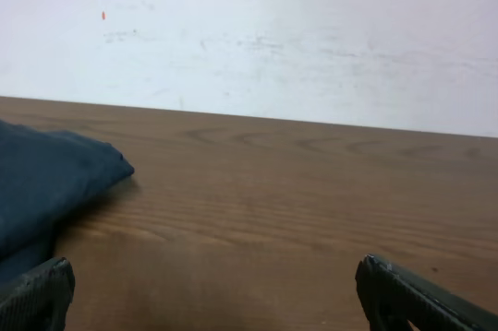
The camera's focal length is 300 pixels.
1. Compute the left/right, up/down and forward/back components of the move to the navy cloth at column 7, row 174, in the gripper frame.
The gripper should go 175 millimeters to the left, 45 millimeters down and 150 millimeters forward.
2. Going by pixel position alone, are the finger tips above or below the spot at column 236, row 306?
The finger tips appear above the spot at column 236, row 306 in the image.
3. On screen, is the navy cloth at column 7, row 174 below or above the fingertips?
The navy cloth at column 7, row 174 appears above the fingertips in the photo.
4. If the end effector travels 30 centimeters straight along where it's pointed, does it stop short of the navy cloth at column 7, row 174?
no
